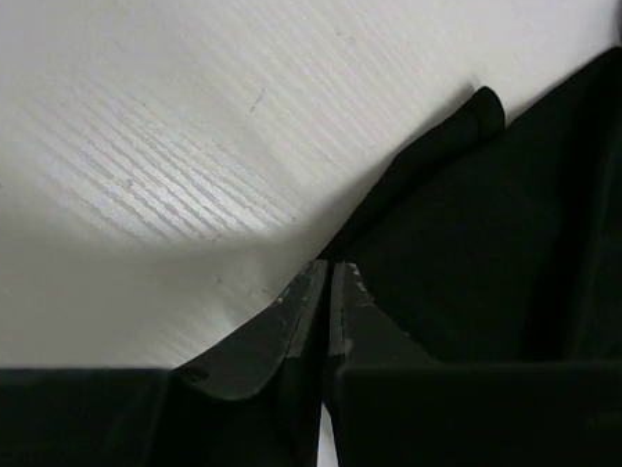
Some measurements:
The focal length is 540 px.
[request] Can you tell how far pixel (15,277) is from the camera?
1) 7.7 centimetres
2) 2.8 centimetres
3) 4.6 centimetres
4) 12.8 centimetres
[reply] 4
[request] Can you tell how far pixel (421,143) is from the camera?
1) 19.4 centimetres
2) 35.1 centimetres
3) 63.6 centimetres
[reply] 1
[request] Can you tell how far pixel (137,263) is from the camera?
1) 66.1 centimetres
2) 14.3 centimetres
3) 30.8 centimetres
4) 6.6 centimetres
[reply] 2
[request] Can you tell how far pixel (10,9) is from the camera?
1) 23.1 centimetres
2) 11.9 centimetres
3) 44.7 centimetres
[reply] 2
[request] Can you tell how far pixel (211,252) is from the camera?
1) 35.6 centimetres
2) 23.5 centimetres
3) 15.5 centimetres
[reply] 3
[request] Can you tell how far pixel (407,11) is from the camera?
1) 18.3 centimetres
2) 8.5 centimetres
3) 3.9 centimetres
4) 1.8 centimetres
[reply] 1
